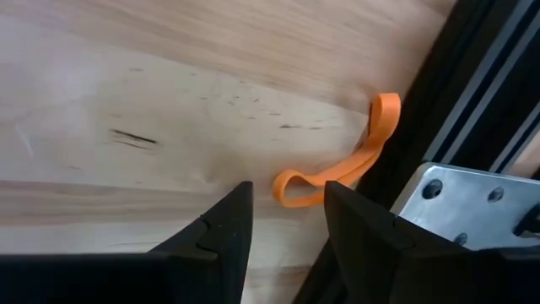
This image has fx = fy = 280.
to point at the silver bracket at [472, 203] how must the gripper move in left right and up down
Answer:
3 in right and 1 in down.
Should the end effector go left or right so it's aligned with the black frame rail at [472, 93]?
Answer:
Right.
